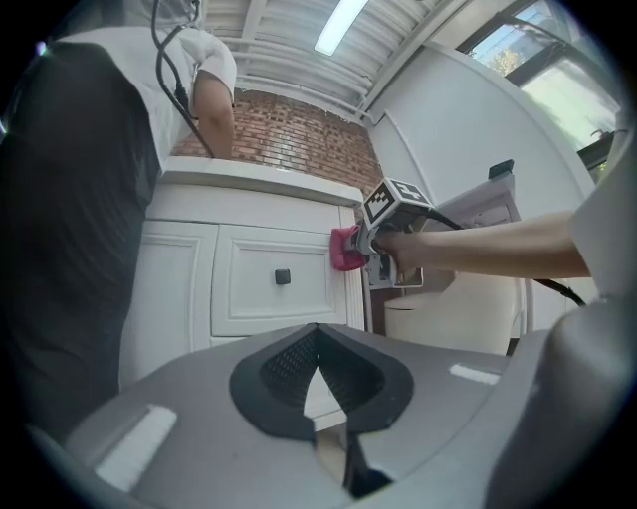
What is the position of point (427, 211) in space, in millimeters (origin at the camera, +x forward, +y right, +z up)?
(181, 154, 58)

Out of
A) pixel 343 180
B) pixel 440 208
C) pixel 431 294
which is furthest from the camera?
pixel 343 180

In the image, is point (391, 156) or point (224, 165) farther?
point (391, 156)

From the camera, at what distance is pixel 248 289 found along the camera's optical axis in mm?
272

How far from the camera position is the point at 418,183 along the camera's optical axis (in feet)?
3.54

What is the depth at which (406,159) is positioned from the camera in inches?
46.07

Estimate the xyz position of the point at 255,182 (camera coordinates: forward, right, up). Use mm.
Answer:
(302, -141, 156)

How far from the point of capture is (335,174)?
1.14 m

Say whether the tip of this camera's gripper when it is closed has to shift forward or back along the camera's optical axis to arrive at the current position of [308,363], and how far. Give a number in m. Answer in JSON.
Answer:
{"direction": "back", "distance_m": 0.020}

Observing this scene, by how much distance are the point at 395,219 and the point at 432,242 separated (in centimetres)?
6.9

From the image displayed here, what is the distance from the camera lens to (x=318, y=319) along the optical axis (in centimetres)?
30.9

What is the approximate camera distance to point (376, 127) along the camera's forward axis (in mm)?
1501

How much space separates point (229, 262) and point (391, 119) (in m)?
2.06

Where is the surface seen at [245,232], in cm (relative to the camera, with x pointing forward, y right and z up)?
(29.6, -15.4, 4.2)

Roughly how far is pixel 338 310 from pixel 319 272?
9.9 centimetres

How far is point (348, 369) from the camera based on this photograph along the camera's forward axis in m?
0.07

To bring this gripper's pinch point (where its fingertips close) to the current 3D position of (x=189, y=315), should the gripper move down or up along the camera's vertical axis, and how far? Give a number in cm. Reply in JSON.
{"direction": "down", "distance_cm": 6.4}

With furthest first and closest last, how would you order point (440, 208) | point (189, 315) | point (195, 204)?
1. point (440, 208)
2. point (195, 204)
3. point (189, 315)

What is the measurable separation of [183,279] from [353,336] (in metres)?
0.31

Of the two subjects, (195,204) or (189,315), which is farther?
(195,204)

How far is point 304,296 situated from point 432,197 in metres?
1.22

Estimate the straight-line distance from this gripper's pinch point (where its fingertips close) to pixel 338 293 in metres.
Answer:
0.24

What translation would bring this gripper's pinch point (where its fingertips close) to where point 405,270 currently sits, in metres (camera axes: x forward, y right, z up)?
(0.105, 0.128, 0.024)

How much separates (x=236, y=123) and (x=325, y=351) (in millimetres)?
1500

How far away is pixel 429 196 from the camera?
977 millimetres

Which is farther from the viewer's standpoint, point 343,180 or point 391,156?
point 391,156

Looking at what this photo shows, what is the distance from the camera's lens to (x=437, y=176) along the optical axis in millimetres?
915
